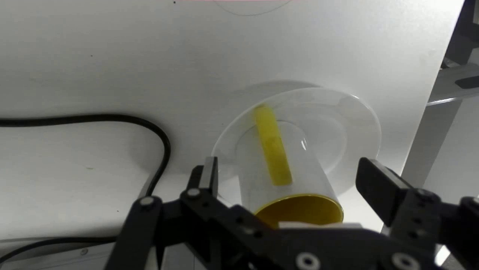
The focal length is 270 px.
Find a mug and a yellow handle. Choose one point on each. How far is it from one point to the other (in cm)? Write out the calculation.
Mug: at (306, 176), depth ~ 21.0 cm
Yellow handle: at (275, 150), depth ~ 19.5 cm
Difference in the image plane ~ 3.3 cm
Depth difference = 21.0 - 19.5 = 1.5 cm
Total distance = sqrt(difference in the image plane**2 + depth difference**2) = sqrt(3.3**2 + 1.5**2) = 3.6 cm
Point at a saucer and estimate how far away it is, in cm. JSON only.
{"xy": [361, 128], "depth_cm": 28.6}
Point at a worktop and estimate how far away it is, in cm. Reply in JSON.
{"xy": [93, 78], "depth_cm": 22.6}
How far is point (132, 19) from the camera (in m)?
0.202
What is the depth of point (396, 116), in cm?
28.9
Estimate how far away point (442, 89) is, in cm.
47.1
